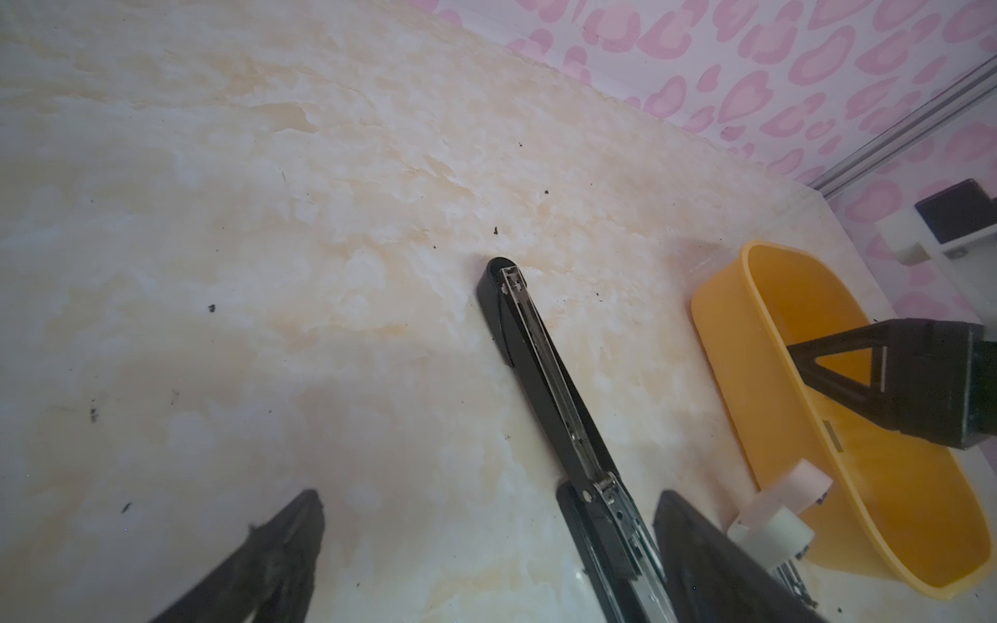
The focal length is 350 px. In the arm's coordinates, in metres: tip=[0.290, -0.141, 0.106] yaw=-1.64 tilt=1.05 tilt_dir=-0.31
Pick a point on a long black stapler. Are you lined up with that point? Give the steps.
Long black stapler: pixel (544, 366)
Where the gripper would land if lowered vertically: (403, 522)
Gap right in the picture ≈ 0.070 m
Gap up in the picture ≈ 0.077 m
Picture right, in the arm's axes = (cos(yaw), sin(yaw)) = (cos(-1.64), sin(-1.64)) = (-0.069, -0.998)
Picture up, in the arm's axes = (-sin(yaw), cos(yaw)) = (0.998, -0.069)
Move = gap right · picture right + gap up · picture up = 0.070 · (-0.069, -0.998) + 0.077 · (0.998, -0.069) = (0.072, -0.075) m
Goal = tip + move = (0.290, -0.141) + (0.072, -0.075) = (0.362, -0.216) m
Length of the move = √(0.072² + (-0.075)²) = 0.104 m
Lined up (within 0.02 m)? 0.104 ≥ 0.02, so no
